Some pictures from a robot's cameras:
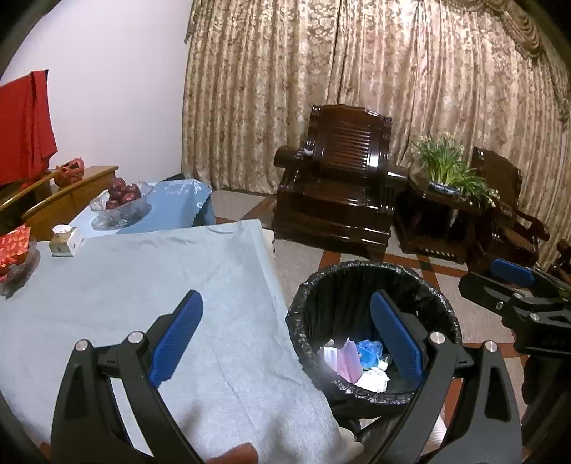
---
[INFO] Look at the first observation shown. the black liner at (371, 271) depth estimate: 0.48 metres
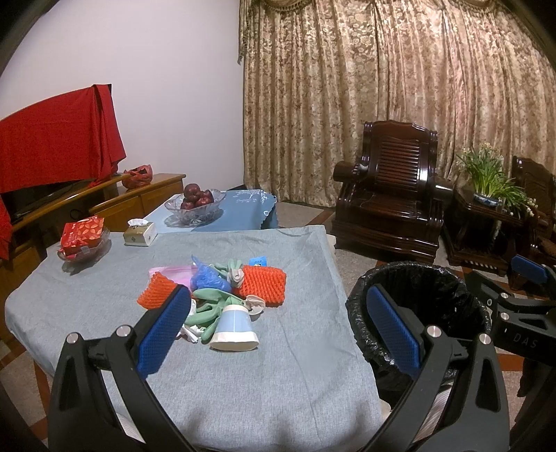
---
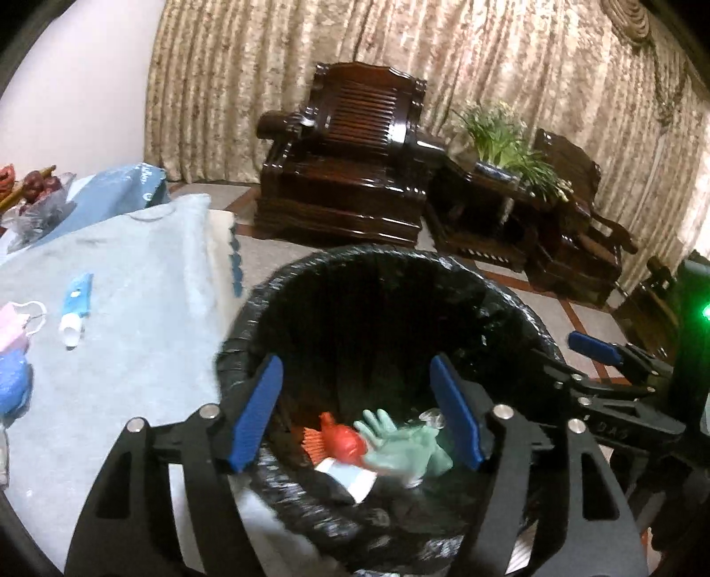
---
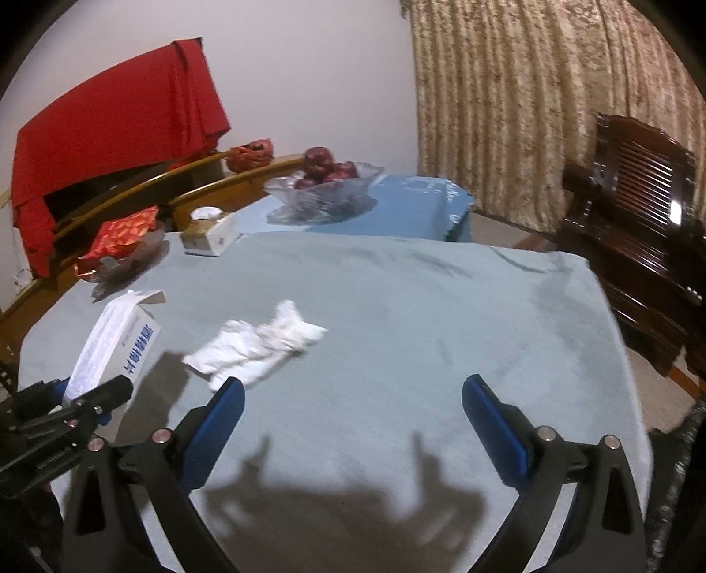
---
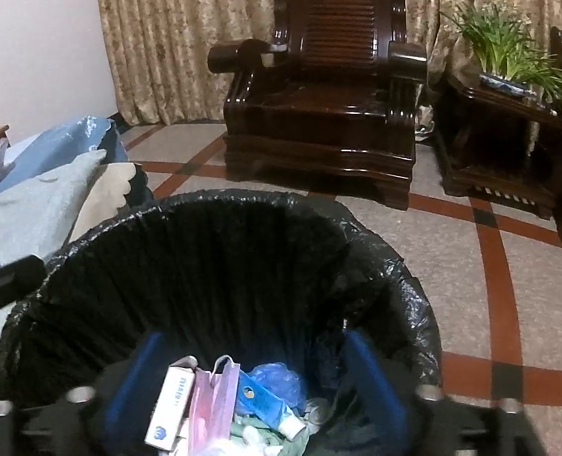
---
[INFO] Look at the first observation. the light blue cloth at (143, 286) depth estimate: 0.39 metres
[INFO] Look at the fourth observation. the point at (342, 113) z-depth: 1.62 metres
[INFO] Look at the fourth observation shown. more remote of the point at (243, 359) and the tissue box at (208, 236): the tissue box at (208, 236)
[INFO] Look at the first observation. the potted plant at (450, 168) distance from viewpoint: 1.26 metres
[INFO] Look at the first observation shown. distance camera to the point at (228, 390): 0.24 metres
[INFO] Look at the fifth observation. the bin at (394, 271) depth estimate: 0.21 metres
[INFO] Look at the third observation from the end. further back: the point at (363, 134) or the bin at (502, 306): the point at (363, 134)
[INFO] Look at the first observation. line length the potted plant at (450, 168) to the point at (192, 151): 2.66 metres
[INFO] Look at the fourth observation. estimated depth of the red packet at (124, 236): 0.44 metres
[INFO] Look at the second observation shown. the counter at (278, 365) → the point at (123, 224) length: 1.41 metres
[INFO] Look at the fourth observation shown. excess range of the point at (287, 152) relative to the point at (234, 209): 0.41 metres
